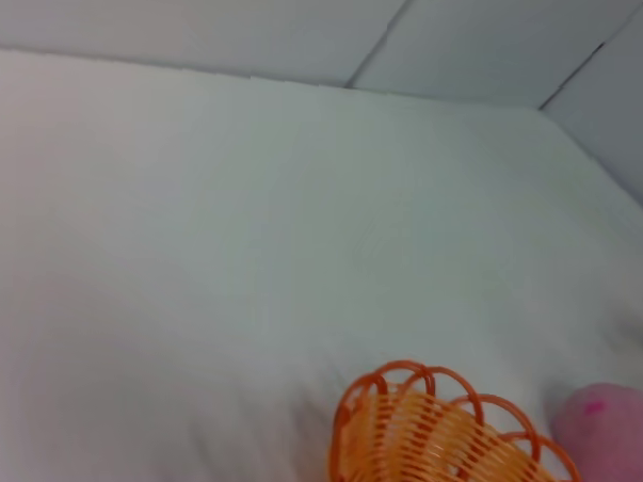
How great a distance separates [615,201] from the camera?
2.452 feet

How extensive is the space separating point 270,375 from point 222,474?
0.055 metres

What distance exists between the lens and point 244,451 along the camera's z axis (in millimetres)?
260

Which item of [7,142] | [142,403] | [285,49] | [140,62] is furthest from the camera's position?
[285,49]

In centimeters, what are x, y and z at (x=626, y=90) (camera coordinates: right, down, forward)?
(35.4, -17.6, 77.1)

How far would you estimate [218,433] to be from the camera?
259mm

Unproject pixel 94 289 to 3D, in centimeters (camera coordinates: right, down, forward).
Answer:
(-9.6, 2.0, 27.4)

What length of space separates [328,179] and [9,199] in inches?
8.33

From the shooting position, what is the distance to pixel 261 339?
0.306 meters

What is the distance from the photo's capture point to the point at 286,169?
1.372 feet

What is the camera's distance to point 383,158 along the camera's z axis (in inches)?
19.87

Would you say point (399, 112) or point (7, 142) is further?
point (399, 112)

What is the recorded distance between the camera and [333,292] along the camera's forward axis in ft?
1.176

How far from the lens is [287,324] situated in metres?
0.322

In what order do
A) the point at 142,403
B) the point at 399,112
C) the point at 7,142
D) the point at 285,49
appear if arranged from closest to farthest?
the point at 142,403, the point at 7,142, the point at 285,49, the point at 399,112

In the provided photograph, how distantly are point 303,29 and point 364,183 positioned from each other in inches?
4.68

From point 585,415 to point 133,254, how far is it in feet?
0.824

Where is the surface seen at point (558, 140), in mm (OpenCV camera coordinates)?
(284, -121, 792)

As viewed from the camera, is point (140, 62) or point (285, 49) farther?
point (285, 49)

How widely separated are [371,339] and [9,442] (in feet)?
0.617

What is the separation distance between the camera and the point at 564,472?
35.9cm

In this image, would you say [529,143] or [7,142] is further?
[529,143]

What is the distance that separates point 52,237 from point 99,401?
0.080m
